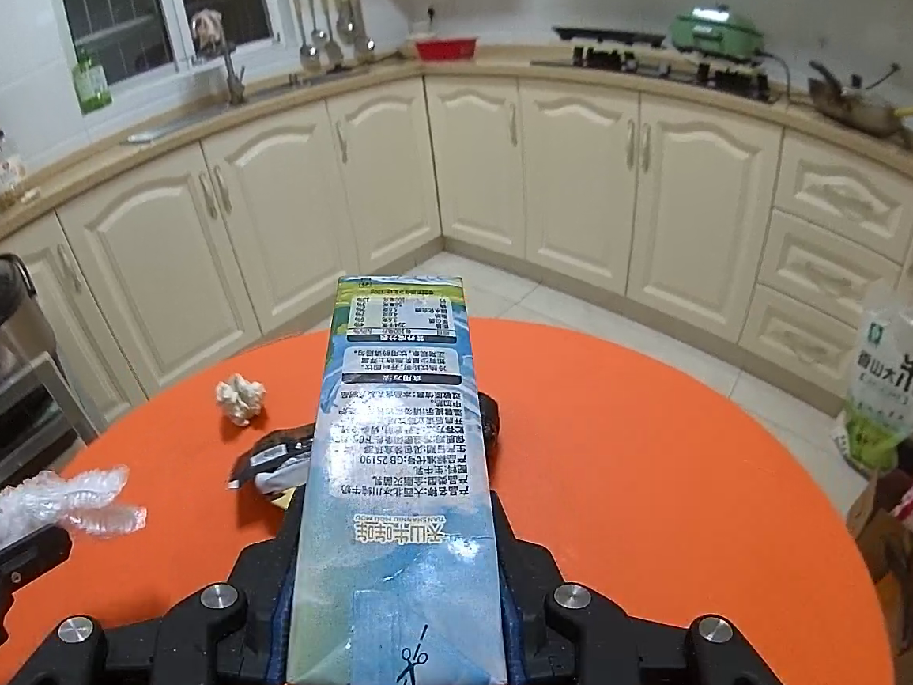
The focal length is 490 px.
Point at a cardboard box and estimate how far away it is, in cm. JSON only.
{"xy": [398, 581], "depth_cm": 8.2}
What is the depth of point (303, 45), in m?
1.675
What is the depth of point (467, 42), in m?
1.512
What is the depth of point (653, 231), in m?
1.238
